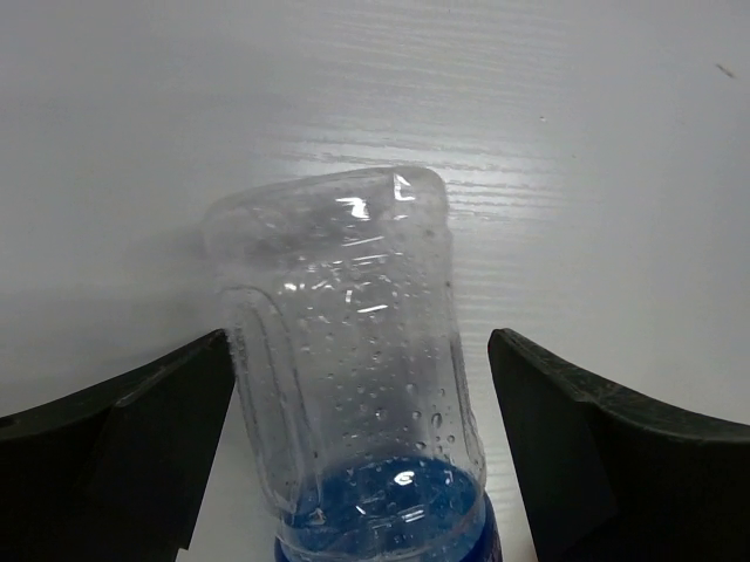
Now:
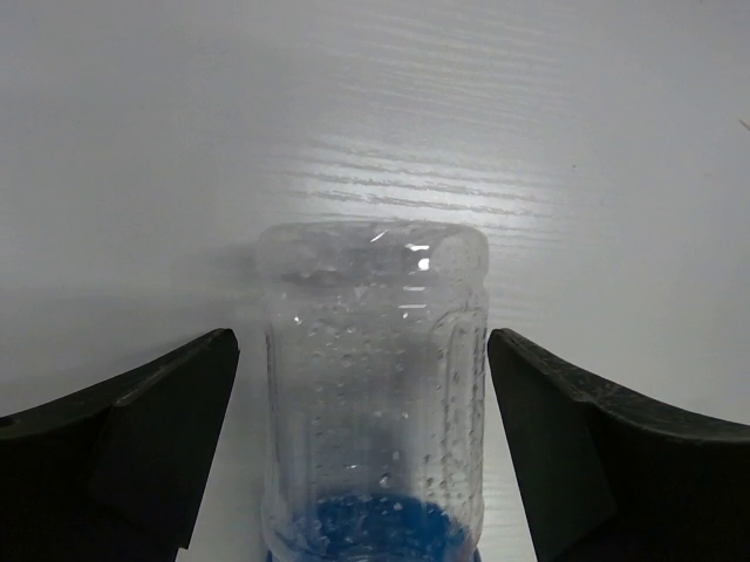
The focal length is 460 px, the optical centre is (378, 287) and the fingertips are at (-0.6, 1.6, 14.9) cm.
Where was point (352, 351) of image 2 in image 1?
[317, 323]
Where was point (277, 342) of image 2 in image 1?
[239, 322]
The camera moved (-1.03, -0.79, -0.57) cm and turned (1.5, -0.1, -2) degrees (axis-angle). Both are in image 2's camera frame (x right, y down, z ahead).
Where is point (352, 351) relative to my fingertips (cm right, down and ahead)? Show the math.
In image 1: (317, 323)
Lens distortion: small
With the camera's turn undone = (317, 323) rotated by (-1.5, 0.1, 2) degrees = (316, 333)
Disparity in x = 316 - 352 = -36 px
Pixels from centre = 316 - 378 = -62 px
Depth = (focal length * move right - pixels from centre * move ahead) / disparity = (460 * (-1.03) - (-62) * (-0.57)) / (-36) = (-473.8 - 35.34) / (-36) = -509.14 / (-36) = 14.1 cm
Right of the camera = (x - centre x) * depth / focal length = (352 - 378) * 14.1 / 460 = -0.8 cm
Down from the camera = (y - centre y) * depth / focal length = (351 - 287) * 14.1 / 460 = 2.0 cm
Offset = (right, down, depth) - fingertips = (-0.8, 2.0, 14.1) - (-0.6, 1.6, 14.9) = (-0.2, 0.4, -0.8) cm
Between the fingers? yes
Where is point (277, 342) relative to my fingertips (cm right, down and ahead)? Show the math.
In image 1: (239, 322)
Lens distortion: small
With the camera's turn undone = (239, 322) rotated by (-1.5, 0.1, 2) degrees = (238, 329)
Disparity in x = 238 - 277 = -39 px
Pixels from centre = 238 - 378 = -140 px
Depth = (focal length * move right - pixels from centre * move ahead) / disparity = (460 * (-1.03) - (-140) * (-0.57)) / (-39) = (-473.8 - 79.8) / (-39) = -553.6 / (-39) = 14.2 cm
Right of the camera = (x - centre x) * depth / focal length = (277 - 378) * 14.2 / 460 = -3.1 cm
Down from the camera = (y - centre y) * depth / focal length = (342 - 287) * 14.2 / 460 = 1.7 cm
Offset = (right, down, depth) - fingertips = (-3.1, 1.7, 14.2) - (-0.6, 1.6, 14.9) = (-2.5, 0.1, -0.7) cm
Between the fingers? maybe
